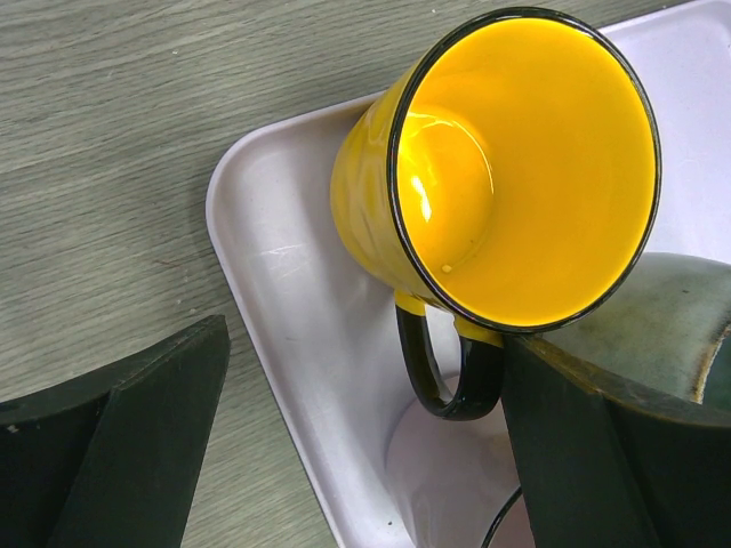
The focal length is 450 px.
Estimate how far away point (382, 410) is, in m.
0.209
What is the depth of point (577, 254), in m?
0.145
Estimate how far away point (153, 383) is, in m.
0.095
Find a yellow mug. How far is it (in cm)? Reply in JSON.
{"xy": [496, 183], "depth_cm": 18.8}
